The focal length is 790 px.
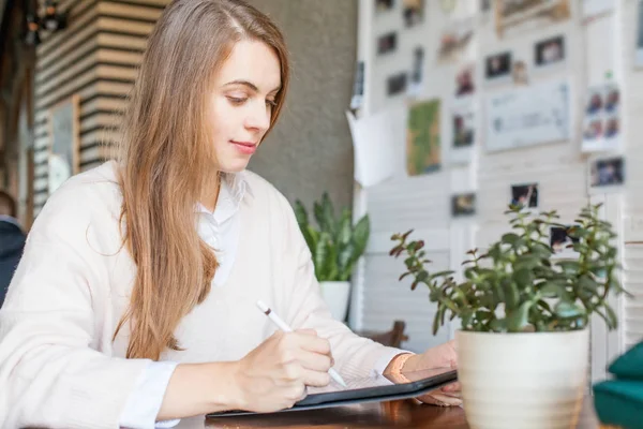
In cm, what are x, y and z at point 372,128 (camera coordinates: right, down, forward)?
(21, -36, 332)

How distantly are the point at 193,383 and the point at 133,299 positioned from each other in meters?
0.35

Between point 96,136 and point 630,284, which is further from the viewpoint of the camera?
point 96,136

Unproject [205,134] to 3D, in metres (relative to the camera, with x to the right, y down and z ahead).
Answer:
(-0.21, -0.14, 1.43)

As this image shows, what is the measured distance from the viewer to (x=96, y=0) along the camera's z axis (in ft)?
19.6

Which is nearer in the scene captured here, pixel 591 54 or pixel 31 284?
pixel 31 284

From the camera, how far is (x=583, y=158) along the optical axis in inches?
97.4

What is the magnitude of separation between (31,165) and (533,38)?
7769mm

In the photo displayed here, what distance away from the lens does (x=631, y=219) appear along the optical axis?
7.59 ft

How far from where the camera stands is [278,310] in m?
1.66

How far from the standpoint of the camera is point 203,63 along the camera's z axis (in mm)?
1422

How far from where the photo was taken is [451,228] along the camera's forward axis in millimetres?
2943

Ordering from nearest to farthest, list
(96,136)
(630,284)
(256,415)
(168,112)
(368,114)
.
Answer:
(256,415) < (168,112) < (630,284) < (368,114) < (96,136)

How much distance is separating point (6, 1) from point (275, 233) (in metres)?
9.03

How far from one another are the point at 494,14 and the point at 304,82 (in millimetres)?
1254

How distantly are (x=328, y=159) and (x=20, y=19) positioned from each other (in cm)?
734

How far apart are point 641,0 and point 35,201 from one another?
664 cm

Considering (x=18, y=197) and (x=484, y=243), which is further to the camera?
(x=18, y=197)

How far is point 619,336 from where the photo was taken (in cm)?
231

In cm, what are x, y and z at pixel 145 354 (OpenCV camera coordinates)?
(-30, 24, 134)

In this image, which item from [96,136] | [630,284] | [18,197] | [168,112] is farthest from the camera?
[18,197]

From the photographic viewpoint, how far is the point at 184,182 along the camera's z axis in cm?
145

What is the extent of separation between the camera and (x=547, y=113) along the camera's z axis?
8.46 feet
